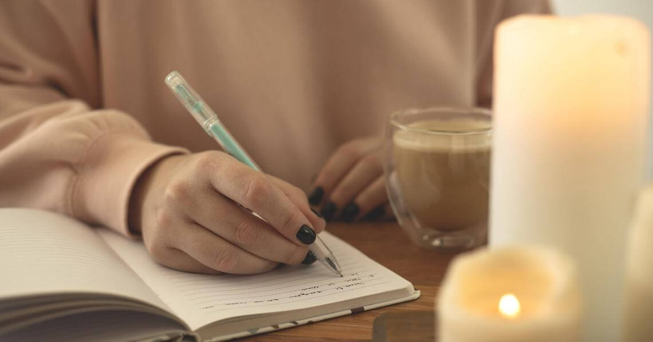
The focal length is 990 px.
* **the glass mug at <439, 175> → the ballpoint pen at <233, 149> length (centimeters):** 11.7
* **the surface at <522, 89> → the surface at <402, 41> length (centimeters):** 38.3
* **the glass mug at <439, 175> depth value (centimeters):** 55.1
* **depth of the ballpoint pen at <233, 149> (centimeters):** 56.2
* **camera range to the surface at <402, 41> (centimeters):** 75.5
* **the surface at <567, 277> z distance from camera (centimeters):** 34.9
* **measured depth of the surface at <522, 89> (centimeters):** 37.8
